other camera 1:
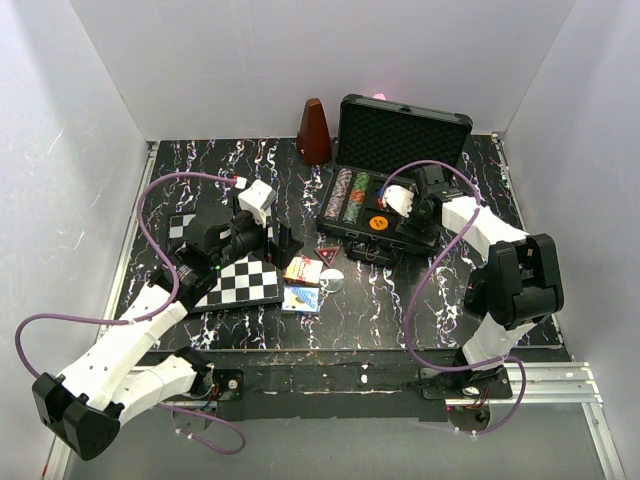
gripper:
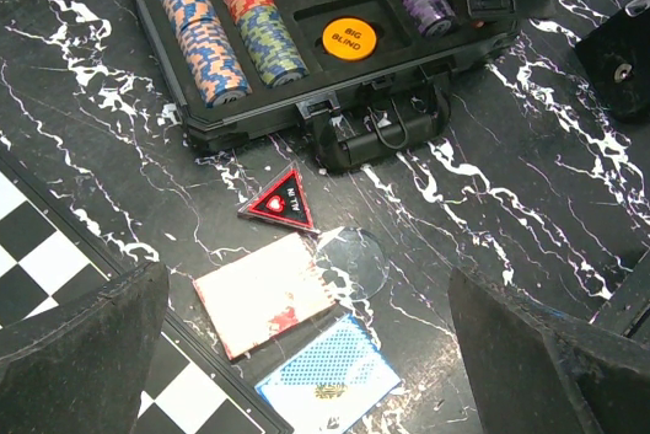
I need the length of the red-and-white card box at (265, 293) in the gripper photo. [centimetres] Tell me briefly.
Roughly 9.2 centimeters.
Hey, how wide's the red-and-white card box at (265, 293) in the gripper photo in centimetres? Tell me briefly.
I'd put it at 6.3 centimeters.
